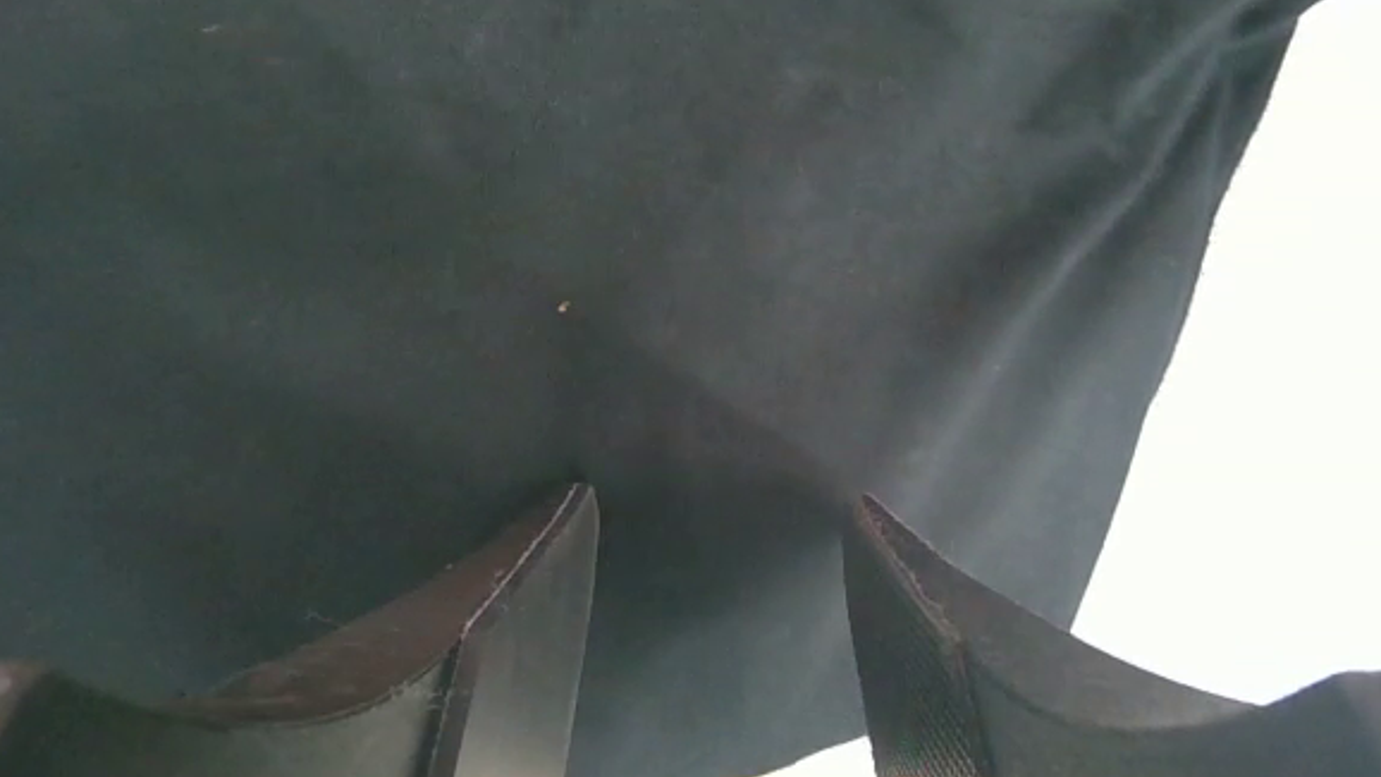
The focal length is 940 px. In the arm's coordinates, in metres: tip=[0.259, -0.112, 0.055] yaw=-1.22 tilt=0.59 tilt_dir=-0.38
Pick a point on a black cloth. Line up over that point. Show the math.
Black cloth: pixel (734, 170)
Where the gripper would land: (675, 464)
Gap right in the image ≈ 0.013 m
Gap up in the image ≈ 0.048 m
Image right, in the arm's axes = (cos(yaw), sin(yaw)) = (cos(-1.22), sin(-1.22)) = (0.344, -0.939)
Image up, in the arm's axes = (-sin(yaw), cos(yaw)) = (0.939, 0.344)
Move = gap right × image right + gap up × image up = 0.013 × (0.344, -0.939) + 0.048 × (0.939, 0.344) = (0.050, 0.004) m
New position = tip + move = (0.259, -0.112) + (0.050, 0.004) = (0.309, -0.108) m
Length of the move = √(0.050² + 0.004²) = 0.050 m
Lined up before the move (within 0.02 m)? 0.050 ≥ 0.02, so no
